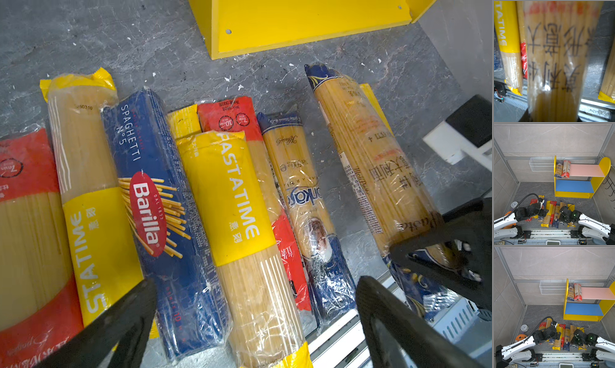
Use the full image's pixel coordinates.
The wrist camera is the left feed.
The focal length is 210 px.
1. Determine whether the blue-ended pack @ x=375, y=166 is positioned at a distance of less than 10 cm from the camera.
Nope
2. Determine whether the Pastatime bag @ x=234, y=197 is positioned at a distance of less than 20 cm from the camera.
Nope
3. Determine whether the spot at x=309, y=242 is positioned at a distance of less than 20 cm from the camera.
Nope
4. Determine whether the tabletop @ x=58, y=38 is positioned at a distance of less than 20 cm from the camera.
Nope
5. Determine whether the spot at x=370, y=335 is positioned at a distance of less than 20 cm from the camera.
Yep
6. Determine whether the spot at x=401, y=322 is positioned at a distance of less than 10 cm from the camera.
Yep
